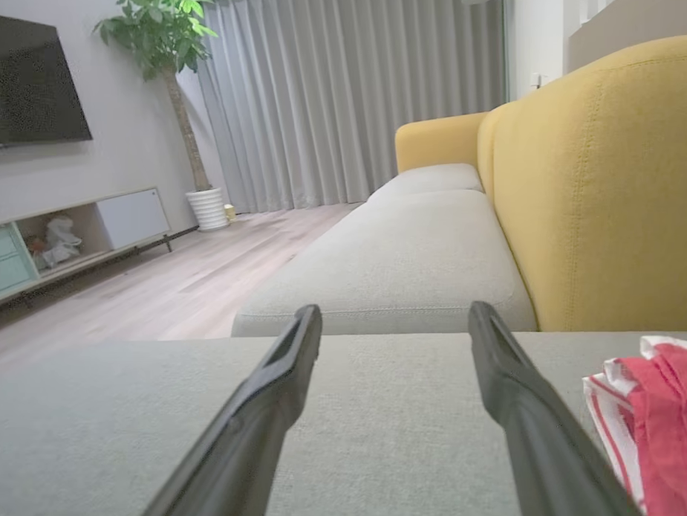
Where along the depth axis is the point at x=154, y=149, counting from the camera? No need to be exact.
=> 3.4 m
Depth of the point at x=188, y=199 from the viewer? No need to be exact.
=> 3.6 m
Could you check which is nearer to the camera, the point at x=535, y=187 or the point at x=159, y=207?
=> the point at x=535, y=187
